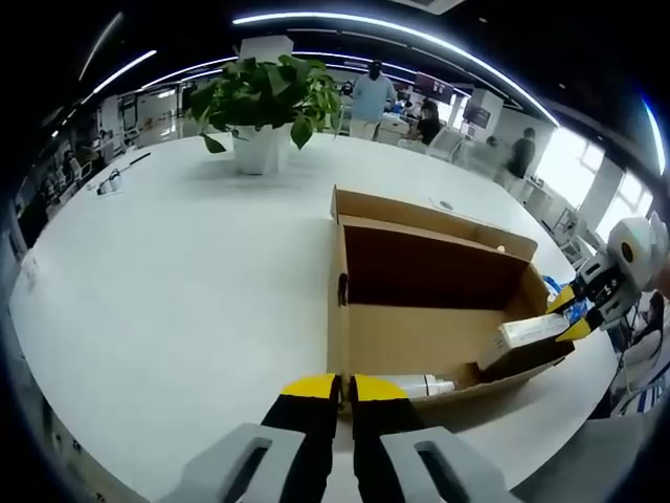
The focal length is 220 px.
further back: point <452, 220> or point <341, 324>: point <452, 220>
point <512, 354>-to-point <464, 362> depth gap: 6 centimeters
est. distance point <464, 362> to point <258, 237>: 33 centimeters
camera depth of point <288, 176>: 47 centimeters
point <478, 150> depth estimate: 231 centimeters
